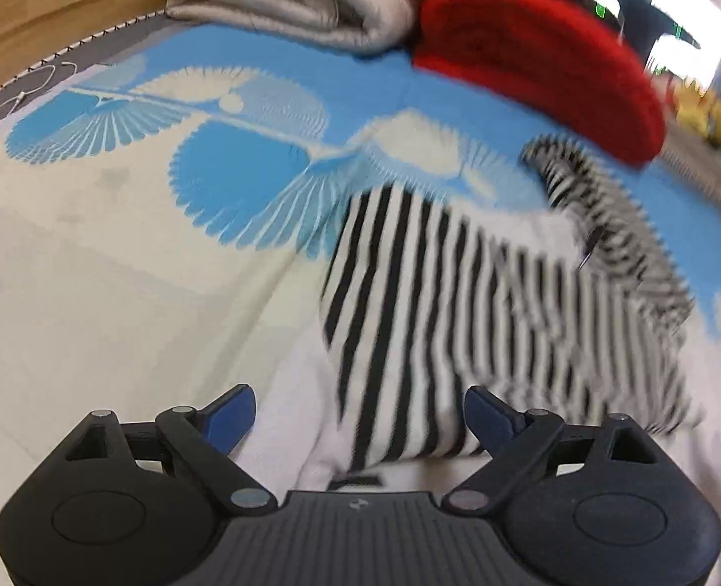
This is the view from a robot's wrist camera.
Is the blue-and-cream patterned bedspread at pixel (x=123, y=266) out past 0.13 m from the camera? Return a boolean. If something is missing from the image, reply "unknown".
True
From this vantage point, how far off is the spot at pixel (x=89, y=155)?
0.275 m.
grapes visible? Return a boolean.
False
